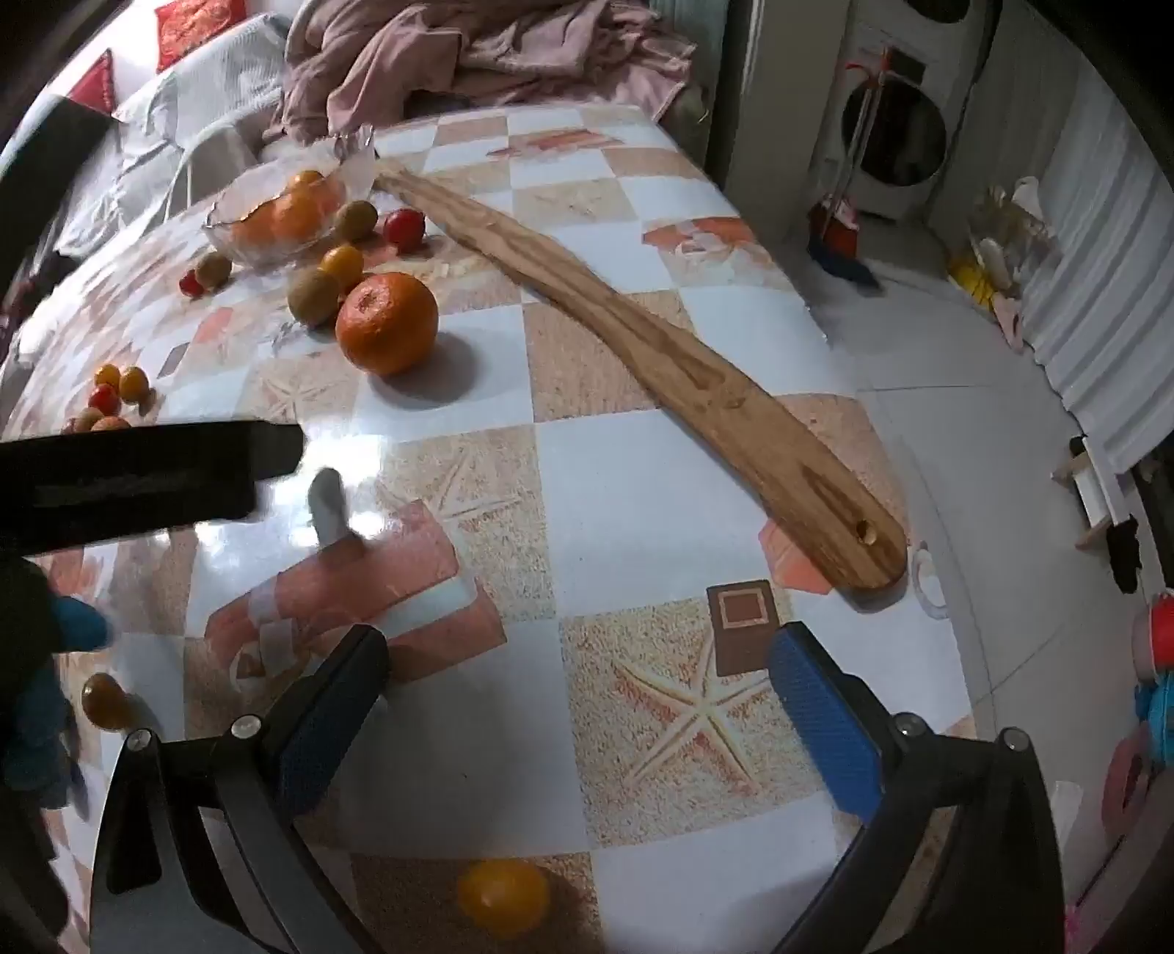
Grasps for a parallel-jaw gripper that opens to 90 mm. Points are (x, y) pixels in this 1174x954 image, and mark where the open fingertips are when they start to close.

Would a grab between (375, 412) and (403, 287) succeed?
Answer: Yes

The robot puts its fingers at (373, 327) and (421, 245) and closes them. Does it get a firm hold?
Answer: No

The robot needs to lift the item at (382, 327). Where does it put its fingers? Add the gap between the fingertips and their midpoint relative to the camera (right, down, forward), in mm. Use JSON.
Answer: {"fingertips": [[322, 376], [465, 307]], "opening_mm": 60, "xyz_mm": [-68, -60, 151]}

